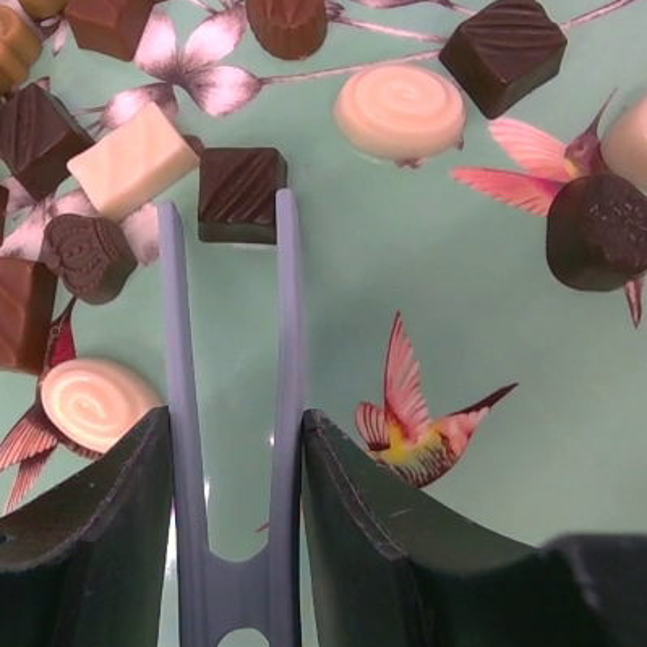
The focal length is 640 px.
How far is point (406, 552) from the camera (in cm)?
6.9
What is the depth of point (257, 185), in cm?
18.5
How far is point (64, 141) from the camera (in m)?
0.193
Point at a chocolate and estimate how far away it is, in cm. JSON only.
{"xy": [505, 51], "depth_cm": 17.9}
